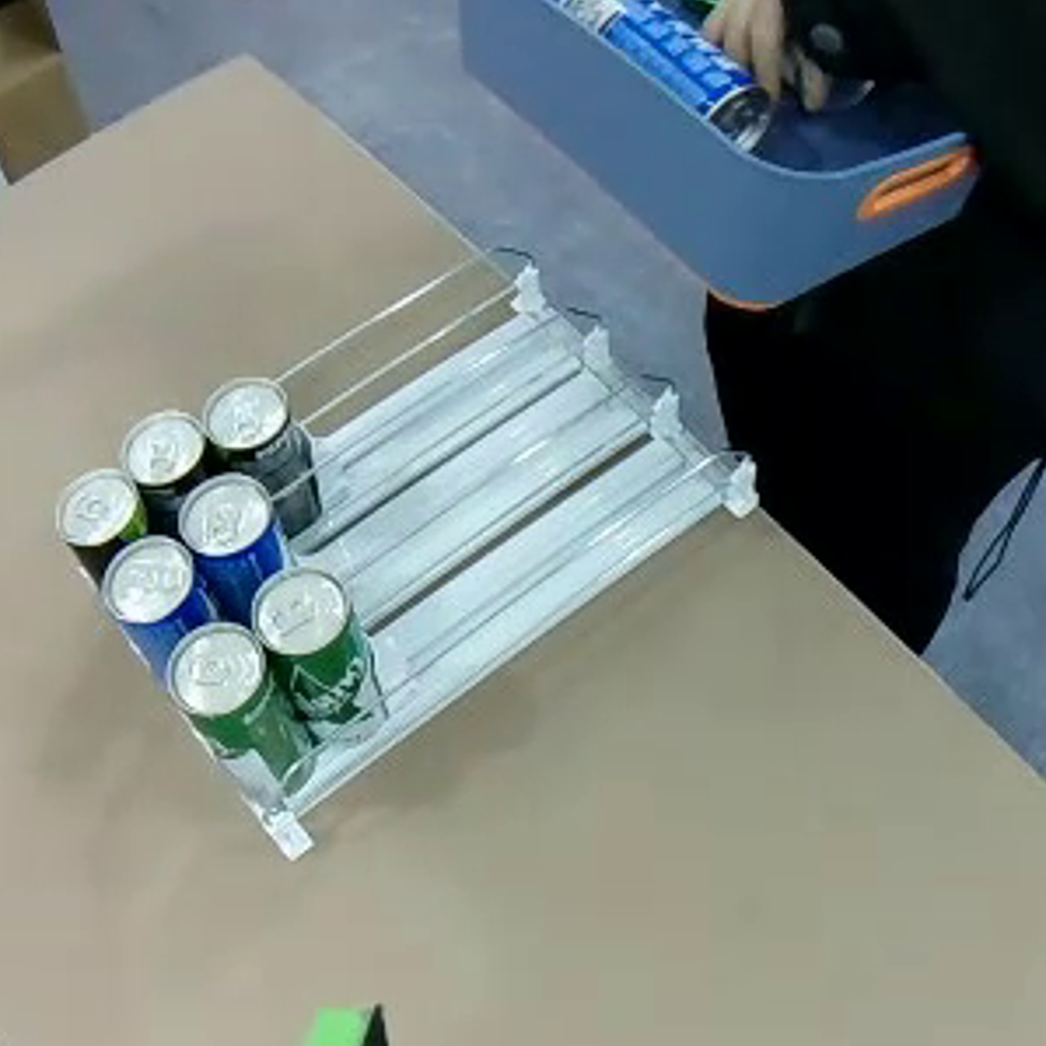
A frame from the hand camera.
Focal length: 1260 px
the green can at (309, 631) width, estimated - 5.0cm
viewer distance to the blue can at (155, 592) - 61.8cm
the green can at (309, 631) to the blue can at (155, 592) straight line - 9.1cm
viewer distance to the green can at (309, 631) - 61.8cm
